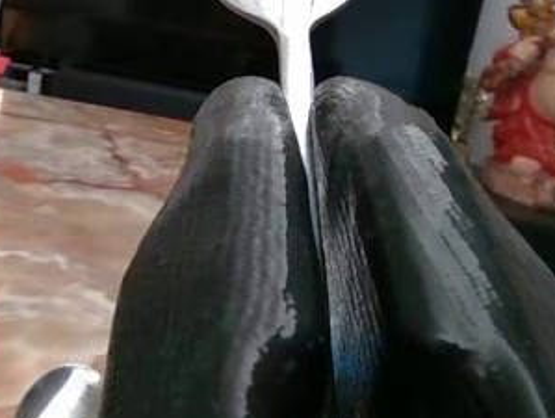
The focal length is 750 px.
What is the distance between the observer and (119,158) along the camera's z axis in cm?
75.5

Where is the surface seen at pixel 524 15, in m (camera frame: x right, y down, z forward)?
(0.504, -0.400, 1.586)

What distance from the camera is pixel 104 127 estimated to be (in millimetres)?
873

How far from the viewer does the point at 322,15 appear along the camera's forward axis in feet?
0.375

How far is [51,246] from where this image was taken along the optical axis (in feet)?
1.685

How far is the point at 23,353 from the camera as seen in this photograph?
1.250 feet

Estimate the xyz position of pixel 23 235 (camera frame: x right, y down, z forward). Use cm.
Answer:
(-18.2, 1.9, 52.2)

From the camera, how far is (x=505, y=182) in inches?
62.85

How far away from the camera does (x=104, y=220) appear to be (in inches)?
22.89

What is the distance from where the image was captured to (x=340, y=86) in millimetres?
91

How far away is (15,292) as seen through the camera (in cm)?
44.0
